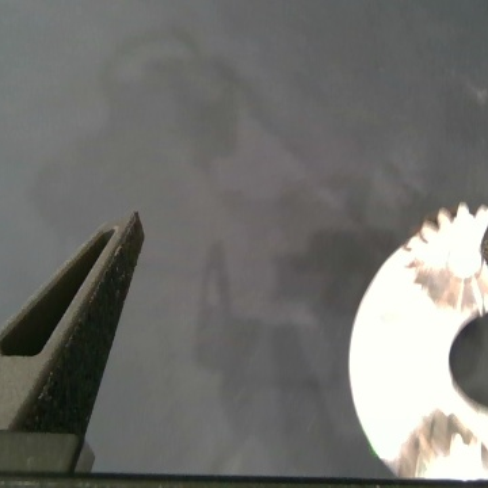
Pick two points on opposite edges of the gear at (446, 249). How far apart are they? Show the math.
Real span ≈ 4.6 cm
Edges: (442, 208), (454, 308)
Span in pixels = √((454 - 442)² + (308 - 208)²) = 101 px
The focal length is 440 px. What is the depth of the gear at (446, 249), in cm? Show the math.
Distance from the camera = focal length · real span / span in pixels = 440 · 4.6 / 101 = 20.0 cm
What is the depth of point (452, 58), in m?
0.207
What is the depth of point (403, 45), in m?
0.209
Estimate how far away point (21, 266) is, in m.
0.220
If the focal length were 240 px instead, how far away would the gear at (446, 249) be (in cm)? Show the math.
Distance from the camera = focal length · real span / span in pixels = 240 · 4.6 / 101 = 10.9 cm
